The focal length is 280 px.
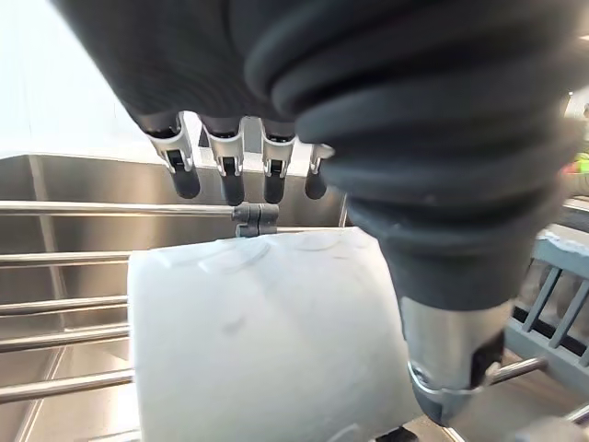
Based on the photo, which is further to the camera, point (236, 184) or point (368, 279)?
point (236, 184)

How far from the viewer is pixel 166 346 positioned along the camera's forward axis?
87 millimetres

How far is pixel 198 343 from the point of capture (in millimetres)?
88

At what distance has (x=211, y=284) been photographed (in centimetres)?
9.8

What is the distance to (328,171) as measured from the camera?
2.64 inches

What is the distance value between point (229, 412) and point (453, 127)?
0.308 ft

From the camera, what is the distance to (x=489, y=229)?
5.5 centimetres

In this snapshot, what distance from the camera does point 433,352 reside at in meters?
0.077

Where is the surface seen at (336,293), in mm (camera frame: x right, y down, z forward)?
(14, 24, 106)

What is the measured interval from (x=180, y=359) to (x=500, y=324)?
0.091 metres

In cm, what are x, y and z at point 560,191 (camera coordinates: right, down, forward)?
(5.3, -0.8, 5.7)

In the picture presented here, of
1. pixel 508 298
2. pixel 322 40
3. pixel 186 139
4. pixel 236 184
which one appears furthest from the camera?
pixel 236 184

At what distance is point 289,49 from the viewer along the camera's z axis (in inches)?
1.98

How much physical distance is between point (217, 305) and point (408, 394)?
8.0 cm

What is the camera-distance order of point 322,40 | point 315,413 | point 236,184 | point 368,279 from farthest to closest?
point 236,184, point 368,279, point 315,413, point 322,40

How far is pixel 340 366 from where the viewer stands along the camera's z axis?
0.307 ft

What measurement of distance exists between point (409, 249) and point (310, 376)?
0.055 metres

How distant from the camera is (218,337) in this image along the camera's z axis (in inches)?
3.50

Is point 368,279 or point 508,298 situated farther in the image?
point 368,279

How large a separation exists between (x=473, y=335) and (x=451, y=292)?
0.053ft

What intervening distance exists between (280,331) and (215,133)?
0.100 metres

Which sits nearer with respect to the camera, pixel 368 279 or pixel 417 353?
pixel 417 353

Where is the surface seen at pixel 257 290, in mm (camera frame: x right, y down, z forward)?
(-16, 22, 100)
